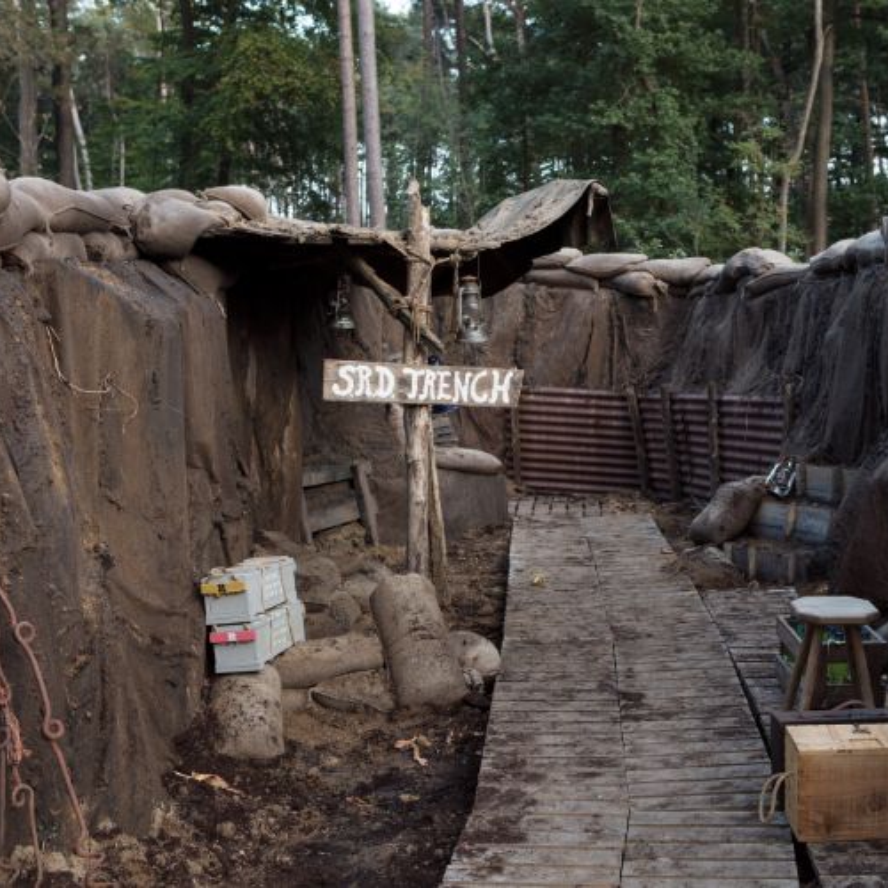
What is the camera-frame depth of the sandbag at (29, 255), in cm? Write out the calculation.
Edges: (5, 263), (51, 237)
Actual size across the view ≈ 24.3 cm
Size in pixels = √((51 − 5)² + (263 − 237)²) = 53 px
Focal length ≈ 1190 px
Depth = focal length × actual size ÷ size in pixels = 1190 × 24.3 ÷ 53 = 545.6 cm
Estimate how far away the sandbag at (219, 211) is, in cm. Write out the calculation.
Edges: (203, 201), (236, 223)
Actual size across the view ≈ 27.2 cm
Size in pixels = √((236 − 203)² + (223 − 201)²) = 40 px
Depth = focal length × actual size ÷ size in pixels = 1190 × 27.2 ÷ 40 = 809.2 cm
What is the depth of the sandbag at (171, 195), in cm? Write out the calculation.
Edges: (149, 192), (200, 199)
Actual size across the view ≈ 33.8 cm
Size in pixels = √((200 − 149)² + (199 − 192)²) = 51 px
Depth = focal length × actual size ÷ size in pixels = 1190 × 33.8 ÷ 51 = 788.7 cm
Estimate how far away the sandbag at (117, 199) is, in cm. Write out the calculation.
Edges: (95, 188), (134, 217)
Actual size across the view ≈ 28.2 cm
Size in pixels = √((134 − 95)² + (217 − 188)²) = 49 px
Depth = focal length × actual size ÷ size in pixels = 1190 × 28.2 ÷ 49 = 684.9 cm
